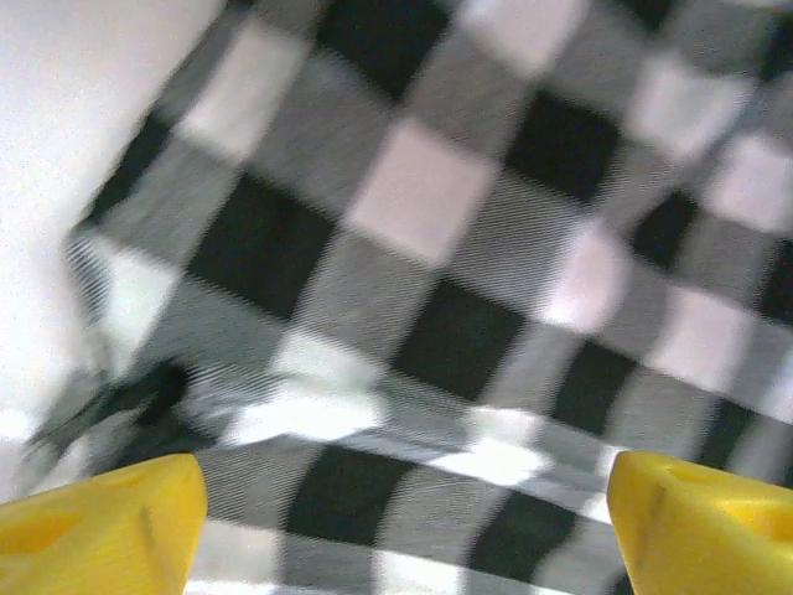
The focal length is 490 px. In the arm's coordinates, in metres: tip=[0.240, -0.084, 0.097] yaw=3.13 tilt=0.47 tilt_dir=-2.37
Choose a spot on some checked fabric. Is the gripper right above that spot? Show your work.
Checked fabric: at (421, 223)
Going straight down, the gripper lands at: (324, 371)
Error right in the picture ≈ 0.035 m
Error up in the picture ≈ 0.051 m
Picture right, in the arm's axes = (cos(yaw), sin(yaw)) = (cos(3.13), sin(3.13)) = (-1.000, 0.012)
Picture up, in the arm's axes = (-sin(yaw), cos(yaw)) = (-0.012, -1.000)
Move = error right × picture right + error up × picture up = 0.035 × (-1.000, 0.012) + 0.051 × (-0.012, -1.000) = (-0.036, -0.051) m
Goal = tip + move = (0.240, -0.084) + (-0.036, -0.051) = (0.204, -0.135) m
Distance to move = √((-0.036)² + (-0.051)²) = 0.062 m
Lined up (within 0.02 m)? 0.062 ≥ 0.02, so no
